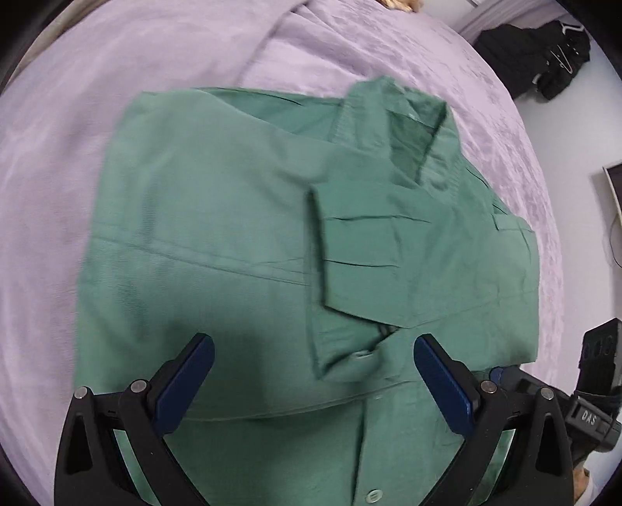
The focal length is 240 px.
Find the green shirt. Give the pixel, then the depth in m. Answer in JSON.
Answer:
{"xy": [240, 241], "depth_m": 0.125}

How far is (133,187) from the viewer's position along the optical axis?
98mm

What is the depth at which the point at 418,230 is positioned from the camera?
0.181 m

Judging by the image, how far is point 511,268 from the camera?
8.82 inches

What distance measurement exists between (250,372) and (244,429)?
0.038 m

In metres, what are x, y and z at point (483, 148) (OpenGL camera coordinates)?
(0.253, 0.174, -0.257)

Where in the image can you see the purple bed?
(57, 137)

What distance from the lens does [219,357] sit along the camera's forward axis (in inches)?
4.38

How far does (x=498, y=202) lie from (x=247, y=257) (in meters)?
0.304

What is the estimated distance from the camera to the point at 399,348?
0.157 m

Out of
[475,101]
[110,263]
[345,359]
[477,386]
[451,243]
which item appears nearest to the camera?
[477,386]

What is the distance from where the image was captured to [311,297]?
0.139m

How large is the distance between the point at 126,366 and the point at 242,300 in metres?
0.075

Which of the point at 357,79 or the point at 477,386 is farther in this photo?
the point at 357,79

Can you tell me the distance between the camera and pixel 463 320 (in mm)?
188

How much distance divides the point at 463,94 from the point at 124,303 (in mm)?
561

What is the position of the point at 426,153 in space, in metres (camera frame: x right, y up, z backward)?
(0.108, 0.106, -0.192)

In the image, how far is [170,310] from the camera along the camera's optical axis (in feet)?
0.335

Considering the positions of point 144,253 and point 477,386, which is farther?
point 144,253
